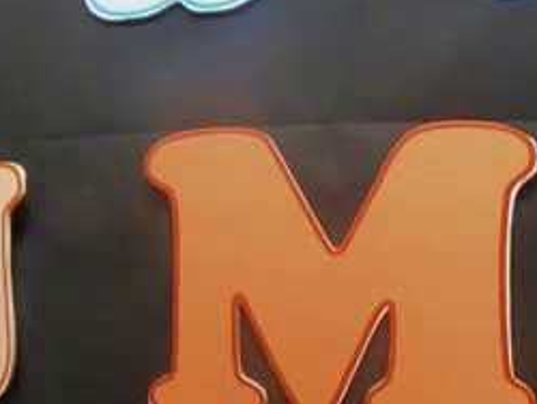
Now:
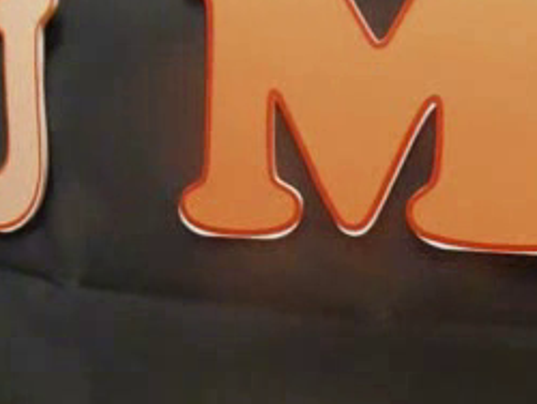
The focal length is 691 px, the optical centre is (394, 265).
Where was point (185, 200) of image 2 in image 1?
[155, 393]
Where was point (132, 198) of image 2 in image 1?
[102, 387]
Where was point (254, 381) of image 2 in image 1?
out of view
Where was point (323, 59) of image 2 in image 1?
[283, 264]
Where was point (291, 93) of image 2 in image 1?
[254, 297]
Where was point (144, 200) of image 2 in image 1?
[115, 390]
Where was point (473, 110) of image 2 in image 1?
[423, 313]
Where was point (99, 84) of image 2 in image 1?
[66, 273]
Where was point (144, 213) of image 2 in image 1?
[115, 402]
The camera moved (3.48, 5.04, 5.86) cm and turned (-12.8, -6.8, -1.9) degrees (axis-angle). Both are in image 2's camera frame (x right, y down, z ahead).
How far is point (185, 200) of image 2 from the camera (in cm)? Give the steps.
Match in image 1: (155, 393)
Lens distortion: too large to triangulate
Depth ≈ 63.5 cm
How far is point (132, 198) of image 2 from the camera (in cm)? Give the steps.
Match in image 1: (102, 387)
Lens distortion: too large to triangulate
Depth ≈ 65.3 cm
